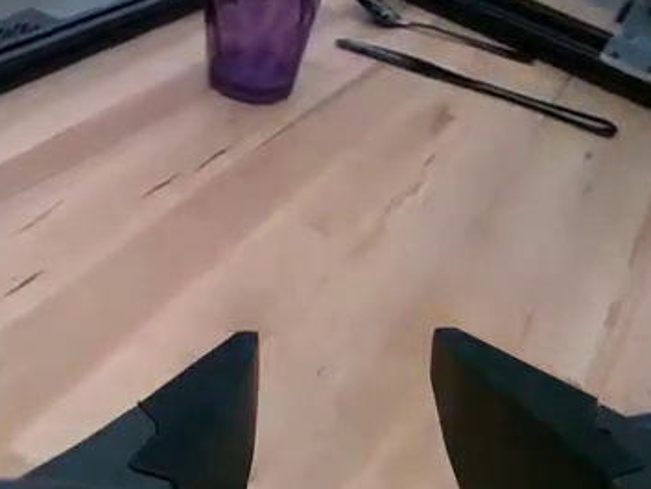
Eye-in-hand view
Point x=266, y=460 vs point x=603, y=54, which is nearer the lens?
1) point x=603, y=54 2) point x=266, y=460
-> 2)
Point x=316, y=375 vs the dark slim knife near x=482, y=85, which is nearer the lens?
1) point x=316, y=375 2) the dark slim knife near x=482, y=85
-> 1)
Point x=323, y=78 vs the spoon near x=408, y=24, which is nearer the lens?
1) the spoon near x=408, y=24 2) point x=323, y=78
-> 2)
Point x=543, y=248 vs point x=520, y=30, which is nearer the lens?
1) point x=543, y=248 2) point x=520, y=30
-> 1)
Find the depth of point x=358, y=159.
1) 184.5 cm 2) 84.0 cm 3) 17.4 cm 4) 38.2 cm
-> 4)
Length of the straight line joining the spoon near x=408, y=24 and point x=316, y=375?
1) 59.0 cm 2) 92.8 cm 3) 37.5 cm 4) 23.8 cm
-> 3)
What is the true 3D distance from the dark slim knife near x=482, y=85 to point x=520, y=30?
1) 10.1 cm 2) 18.2 cm
-> 1)
